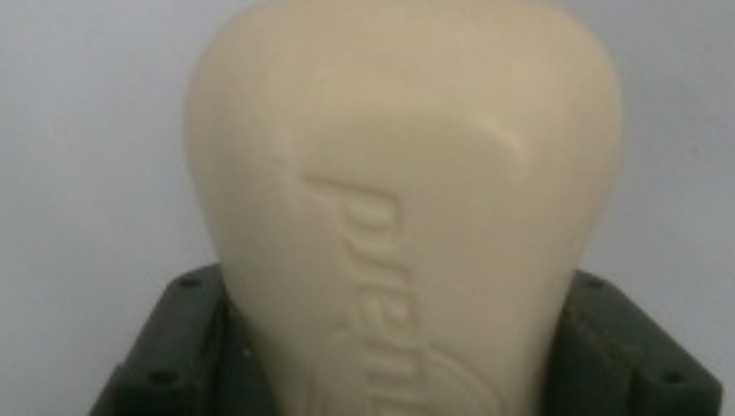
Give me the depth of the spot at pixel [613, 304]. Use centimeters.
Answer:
9.2 cm
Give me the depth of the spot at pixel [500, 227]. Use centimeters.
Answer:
8.1 cm
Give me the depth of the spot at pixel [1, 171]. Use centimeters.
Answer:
13.8 cm
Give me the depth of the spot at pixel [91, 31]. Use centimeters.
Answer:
13.9 cm
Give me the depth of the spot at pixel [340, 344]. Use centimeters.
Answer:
8.2 cm
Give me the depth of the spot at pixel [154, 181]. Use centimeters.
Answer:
14.0 cm
